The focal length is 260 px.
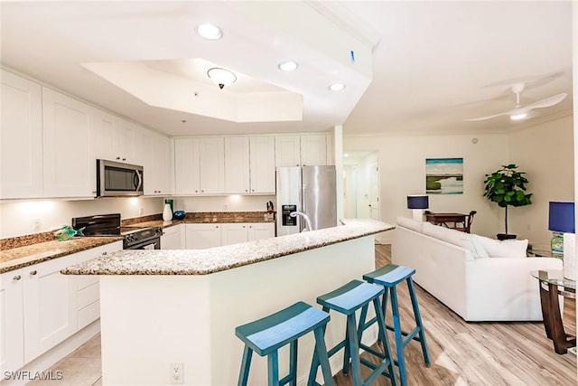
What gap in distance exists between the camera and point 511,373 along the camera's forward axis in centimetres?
185

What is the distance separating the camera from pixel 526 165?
536 cm

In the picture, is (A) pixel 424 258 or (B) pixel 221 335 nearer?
(B) pixel 221 335

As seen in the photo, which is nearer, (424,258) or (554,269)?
(554,269)

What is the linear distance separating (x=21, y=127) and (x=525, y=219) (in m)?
7.91

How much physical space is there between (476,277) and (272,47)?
8.99 ft

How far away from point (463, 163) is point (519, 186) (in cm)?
108

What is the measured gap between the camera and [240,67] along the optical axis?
6.39 feet

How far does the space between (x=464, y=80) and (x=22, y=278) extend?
4492mm

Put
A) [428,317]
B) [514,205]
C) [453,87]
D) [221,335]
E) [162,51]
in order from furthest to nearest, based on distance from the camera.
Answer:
[514,205]
[453,87]
[428,317]
[162,51]
[221,335]

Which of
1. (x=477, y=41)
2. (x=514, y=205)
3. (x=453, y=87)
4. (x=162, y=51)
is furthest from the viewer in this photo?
(x=514, y=205)

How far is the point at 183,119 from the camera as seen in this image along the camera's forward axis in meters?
3.50

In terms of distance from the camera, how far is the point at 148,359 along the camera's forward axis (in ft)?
4.17

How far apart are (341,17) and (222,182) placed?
324 centimetres

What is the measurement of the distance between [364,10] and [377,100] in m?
1.99

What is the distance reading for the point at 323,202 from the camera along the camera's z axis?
3.94 meters

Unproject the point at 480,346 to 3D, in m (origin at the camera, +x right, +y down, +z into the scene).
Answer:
(1.61, 1.29, 2.16)

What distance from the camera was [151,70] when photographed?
2885mm

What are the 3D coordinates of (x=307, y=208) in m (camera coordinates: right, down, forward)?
(0.28, 0.23, 3.93)

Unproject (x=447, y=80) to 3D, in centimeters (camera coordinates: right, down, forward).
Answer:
(182, -130, 297)

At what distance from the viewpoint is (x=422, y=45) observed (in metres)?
2.21

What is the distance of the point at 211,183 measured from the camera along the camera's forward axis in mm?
4469

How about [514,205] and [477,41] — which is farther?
[514,205]
